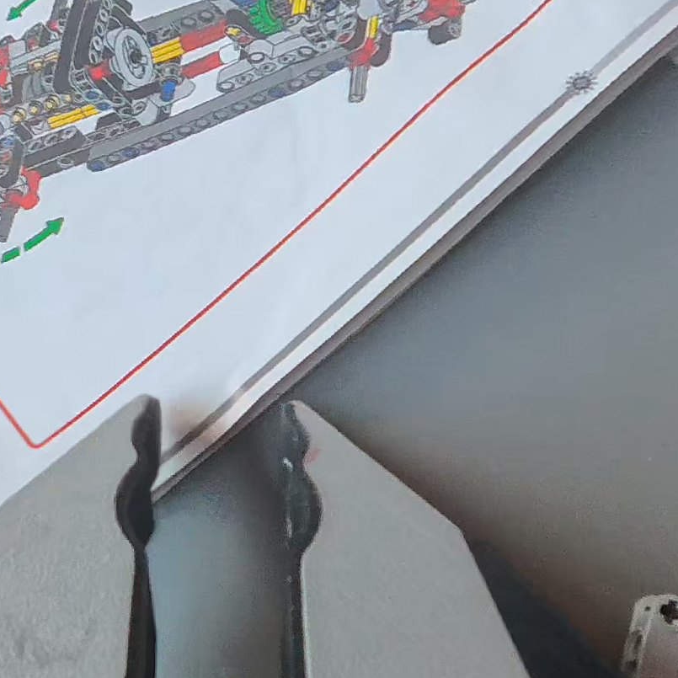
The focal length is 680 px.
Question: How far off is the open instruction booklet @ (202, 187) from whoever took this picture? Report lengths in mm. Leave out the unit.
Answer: 174

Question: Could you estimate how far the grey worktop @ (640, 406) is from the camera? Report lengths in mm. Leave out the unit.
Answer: 170

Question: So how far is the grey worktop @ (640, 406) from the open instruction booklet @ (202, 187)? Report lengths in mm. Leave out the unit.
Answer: 115

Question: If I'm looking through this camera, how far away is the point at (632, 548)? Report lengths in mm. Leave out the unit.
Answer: 155

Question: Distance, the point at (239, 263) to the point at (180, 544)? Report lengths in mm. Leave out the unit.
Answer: 67

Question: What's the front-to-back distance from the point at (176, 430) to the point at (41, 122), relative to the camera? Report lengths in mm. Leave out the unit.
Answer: 35

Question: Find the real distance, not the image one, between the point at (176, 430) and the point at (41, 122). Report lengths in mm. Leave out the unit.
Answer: 95

